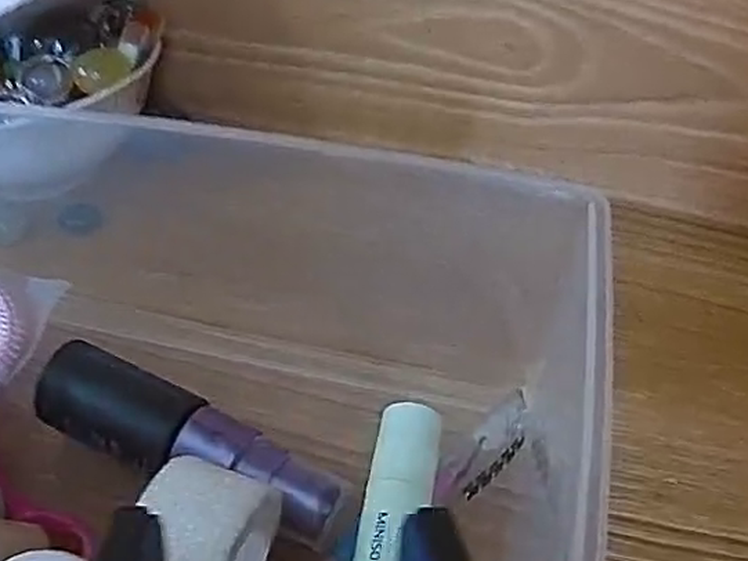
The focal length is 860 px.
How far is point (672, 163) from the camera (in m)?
0.314
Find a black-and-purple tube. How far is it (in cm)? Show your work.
Pixel: (94, 397)
Endpoints: (42, 373), (339, 514)
Size in the image = √((339 − 42)² + (514 − 373)²) = 329 px
True size ≈ 8.7 cm
Depth = focal length × true size / size in the image = 860 × 8.7 / 329 = 22.7 cm
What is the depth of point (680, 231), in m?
0.321
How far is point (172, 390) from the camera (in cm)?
22.3
